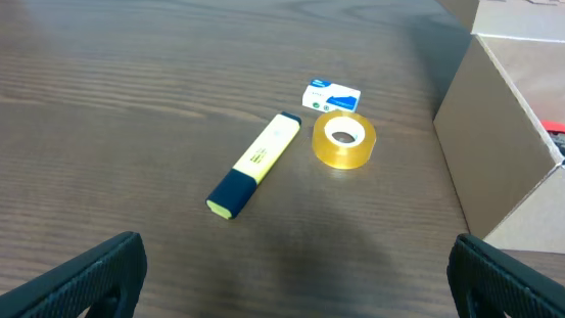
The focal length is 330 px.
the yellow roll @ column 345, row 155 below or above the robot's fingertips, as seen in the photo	Above.
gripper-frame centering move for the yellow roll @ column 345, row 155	4 centimeters right, 7 centimeters down.
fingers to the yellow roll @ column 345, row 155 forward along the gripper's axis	17 centimeters.
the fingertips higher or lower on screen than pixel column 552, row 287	Higher.
